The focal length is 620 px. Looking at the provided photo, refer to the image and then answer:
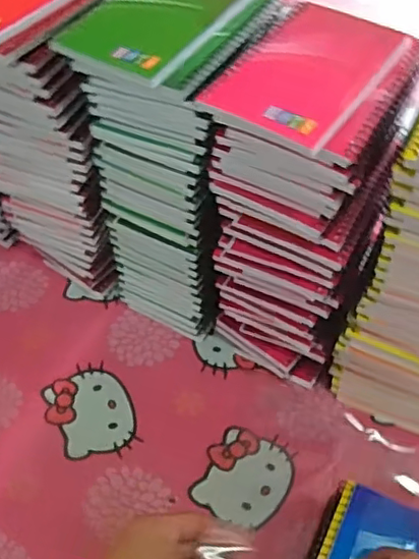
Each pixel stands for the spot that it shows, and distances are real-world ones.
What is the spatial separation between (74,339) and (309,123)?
33.2 centimetres

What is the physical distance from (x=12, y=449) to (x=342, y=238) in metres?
0.327

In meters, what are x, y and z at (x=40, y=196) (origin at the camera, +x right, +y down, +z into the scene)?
(-0.147, -0.072, 0.552)

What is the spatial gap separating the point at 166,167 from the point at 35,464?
0.885ft

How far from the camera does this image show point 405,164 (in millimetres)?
341

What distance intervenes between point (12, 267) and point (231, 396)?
264 mm

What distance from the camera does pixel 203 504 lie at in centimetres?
49.1

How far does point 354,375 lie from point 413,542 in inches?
5.82

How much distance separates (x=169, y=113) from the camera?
0.406 metres

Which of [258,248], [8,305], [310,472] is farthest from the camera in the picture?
[8,305]

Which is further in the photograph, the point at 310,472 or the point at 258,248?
the point at 310,472

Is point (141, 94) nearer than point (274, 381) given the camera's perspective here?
Yes

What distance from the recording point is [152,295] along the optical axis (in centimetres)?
57.7

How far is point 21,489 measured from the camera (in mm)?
504

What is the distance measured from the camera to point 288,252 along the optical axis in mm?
431

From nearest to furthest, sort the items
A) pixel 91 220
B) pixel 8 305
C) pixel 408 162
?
pixel 408 162, pixel 91 220, pixel 8 305

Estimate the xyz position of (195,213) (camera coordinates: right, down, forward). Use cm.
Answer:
(-1.0, -4.9, 46.4)

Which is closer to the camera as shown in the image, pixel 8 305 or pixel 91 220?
pixel 91 220

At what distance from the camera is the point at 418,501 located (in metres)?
0.490

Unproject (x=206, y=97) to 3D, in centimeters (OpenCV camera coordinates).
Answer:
(-0.1, -10.9, 37.6)

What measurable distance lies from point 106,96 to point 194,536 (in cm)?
29.9

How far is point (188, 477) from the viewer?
0.506 metres

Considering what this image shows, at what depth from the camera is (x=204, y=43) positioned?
408 mm
